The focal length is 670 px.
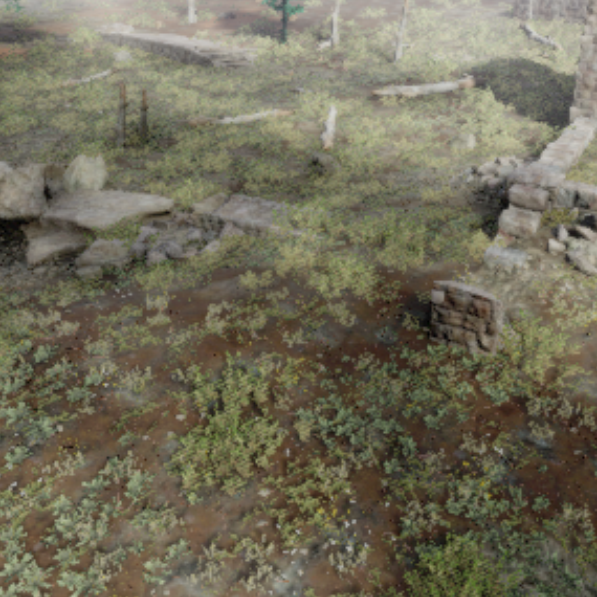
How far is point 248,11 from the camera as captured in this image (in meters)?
52.6

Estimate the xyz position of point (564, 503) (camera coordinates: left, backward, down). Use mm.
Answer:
(-3954, -9883, 2967)

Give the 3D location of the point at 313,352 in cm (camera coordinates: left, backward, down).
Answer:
(-34, -1266, 93)

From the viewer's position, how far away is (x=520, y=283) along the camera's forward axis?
547 inches

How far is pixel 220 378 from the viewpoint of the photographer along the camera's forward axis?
39.4 ft

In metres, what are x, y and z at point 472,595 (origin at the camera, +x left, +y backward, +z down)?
(-2.14, -8.33, 3.50)

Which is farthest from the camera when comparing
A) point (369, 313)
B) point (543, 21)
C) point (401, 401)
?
point (543, 21)

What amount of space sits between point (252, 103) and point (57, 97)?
1036 cm

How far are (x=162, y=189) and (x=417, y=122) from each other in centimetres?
1063

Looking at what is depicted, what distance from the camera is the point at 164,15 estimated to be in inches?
2056

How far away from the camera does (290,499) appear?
10255 millimetres

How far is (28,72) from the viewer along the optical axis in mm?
36144

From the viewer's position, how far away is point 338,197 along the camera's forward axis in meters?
19.3

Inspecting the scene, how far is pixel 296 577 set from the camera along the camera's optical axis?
927 cm

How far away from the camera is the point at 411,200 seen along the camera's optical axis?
1846 centimetres

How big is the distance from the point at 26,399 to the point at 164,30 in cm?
4373

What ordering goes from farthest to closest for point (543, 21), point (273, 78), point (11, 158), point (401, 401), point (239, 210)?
point (543, 21) > point (273, 78) > point (11, 158) > point (239, 210) > point (401, 401)

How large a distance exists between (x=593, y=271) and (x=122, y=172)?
15.4 meters

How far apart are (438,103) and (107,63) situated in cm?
2292

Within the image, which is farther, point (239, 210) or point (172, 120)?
point (172, 120)

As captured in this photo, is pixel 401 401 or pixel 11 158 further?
pixel 11 158

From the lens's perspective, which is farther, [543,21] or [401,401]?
[543,21]

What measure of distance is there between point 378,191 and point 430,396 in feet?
30.5
